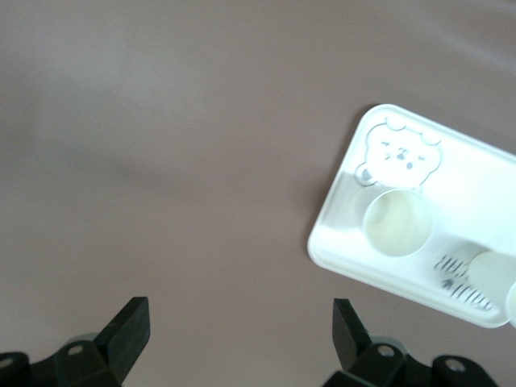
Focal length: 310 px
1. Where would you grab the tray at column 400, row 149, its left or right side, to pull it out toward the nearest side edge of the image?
right
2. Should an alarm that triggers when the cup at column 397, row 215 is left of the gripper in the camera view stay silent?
yes
